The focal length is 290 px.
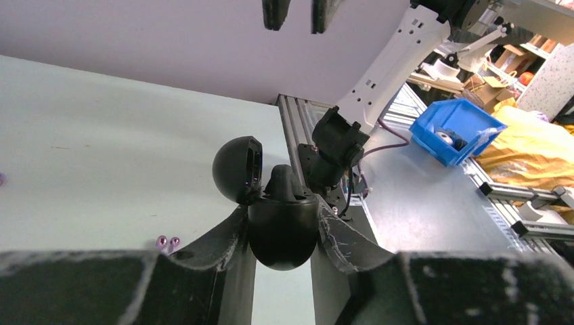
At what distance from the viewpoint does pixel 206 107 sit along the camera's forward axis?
64.9cm

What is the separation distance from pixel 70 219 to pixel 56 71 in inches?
15.07

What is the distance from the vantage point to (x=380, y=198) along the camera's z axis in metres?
0.596

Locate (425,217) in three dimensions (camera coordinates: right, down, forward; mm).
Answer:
(278, 110, 592)

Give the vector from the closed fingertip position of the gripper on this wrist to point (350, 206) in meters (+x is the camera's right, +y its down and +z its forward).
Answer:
(0.116, 0.063, 0.398)

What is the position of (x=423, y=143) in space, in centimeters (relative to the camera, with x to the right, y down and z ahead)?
(36.8, -5.2, 79.6)

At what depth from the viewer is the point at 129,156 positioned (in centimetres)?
48.2

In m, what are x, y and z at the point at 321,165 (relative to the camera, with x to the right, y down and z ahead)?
(0.060, 0.005, 0.531)

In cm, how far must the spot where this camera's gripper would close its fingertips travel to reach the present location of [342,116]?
35.3

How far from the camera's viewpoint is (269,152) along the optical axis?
0.601 meters

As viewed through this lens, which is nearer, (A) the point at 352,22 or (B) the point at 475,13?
(B) the point at 475,13

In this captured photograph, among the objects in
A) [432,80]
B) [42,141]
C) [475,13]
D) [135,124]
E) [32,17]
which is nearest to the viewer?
[475,13]

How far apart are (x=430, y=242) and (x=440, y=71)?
1.052 metres

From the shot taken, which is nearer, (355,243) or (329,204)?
(355,243)

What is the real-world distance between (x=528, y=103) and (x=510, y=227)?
140.60 inches

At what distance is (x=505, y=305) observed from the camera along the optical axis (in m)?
0.031

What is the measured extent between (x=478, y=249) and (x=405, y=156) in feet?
0.894

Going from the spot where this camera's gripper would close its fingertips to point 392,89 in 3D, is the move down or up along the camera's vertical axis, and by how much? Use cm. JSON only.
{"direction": "up", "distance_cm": 13.2}

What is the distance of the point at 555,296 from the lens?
31 millimetres

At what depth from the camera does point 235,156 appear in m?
0.098

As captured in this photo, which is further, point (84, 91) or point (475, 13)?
point (84, 91)

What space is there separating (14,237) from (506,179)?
130.6 cm

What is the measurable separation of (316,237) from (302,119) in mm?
646

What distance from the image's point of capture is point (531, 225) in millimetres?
644

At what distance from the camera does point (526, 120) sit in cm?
119.8

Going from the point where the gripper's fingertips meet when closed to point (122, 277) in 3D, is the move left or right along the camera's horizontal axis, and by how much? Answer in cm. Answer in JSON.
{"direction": "left", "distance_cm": 1.8}

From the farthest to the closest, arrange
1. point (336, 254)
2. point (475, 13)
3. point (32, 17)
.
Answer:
1. point (32, 17)
2. point (475, 13)
3. point (336, 254)
